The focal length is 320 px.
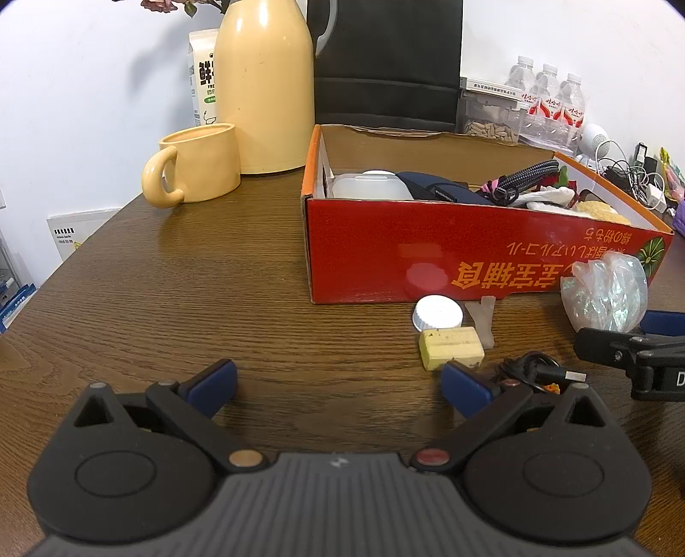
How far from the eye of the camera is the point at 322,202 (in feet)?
0.50

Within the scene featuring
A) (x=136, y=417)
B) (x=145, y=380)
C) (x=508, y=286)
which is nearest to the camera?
(x=136, y=417)

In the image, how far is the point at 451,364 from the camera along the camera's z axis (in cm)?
13.0

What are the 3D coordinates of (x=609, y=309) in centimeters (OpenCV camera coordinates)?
(16.0, 1.4, 14.0)

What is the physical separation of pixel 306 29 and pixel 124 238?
0.35m

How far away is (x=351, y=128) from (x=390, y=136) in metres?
0.05

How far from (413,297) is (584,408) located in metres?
0.13

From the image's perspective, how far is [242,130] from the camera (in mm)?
358

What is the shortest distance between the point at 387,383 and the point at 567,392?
92 mm

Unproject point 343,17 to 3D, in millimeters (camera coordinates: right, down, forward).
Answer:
(5, -434, 381)

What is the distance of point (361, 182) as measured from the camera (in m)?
0.25

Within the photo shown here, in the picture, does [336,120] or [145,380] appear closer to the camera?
[145,380]

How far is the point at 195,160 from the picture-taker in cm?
30.6

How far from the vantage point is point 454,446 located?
2.49 inches

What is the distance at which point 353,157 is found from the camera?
0.35m

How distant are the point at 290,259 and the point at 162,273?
10.5cm

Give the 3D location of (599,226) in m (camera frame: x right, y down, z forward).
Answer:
(0.174, -0.040, 0.161)

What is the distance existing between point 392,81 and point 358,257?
1.376 ft

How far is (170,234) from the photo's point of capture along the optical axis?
0.914ft

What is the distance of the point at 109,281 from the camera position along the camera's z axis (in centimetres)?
22.1

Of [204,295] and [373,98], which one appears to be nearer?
[204,295]

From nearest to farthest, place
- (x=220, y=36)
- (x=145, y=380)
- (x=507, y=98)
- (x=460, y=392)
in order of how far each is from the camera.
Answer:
1. (x=460, y=392)
2. (x=145, y=380)
3. (x=220, y=36)
4. (x=507, y=98)

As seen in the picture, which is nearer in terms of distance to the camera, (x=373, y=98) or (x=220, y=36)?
(x=220, y=36)
